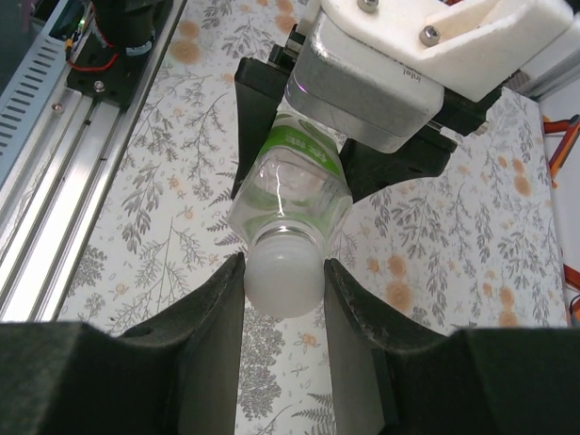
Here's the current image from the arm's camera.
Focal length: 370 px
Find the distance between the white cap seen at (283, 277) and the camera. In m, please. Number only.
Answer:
0.141
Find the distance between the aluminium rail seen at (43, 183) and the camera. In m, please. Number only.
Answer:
0.383
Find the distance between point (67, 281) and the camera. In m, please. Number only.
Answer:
0.362
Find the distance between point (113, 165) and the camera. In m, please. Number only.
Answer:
0.415
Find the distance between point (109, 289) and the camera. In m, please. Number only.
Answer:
0.372
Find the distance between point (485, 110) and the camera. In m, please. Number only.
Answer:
0.109
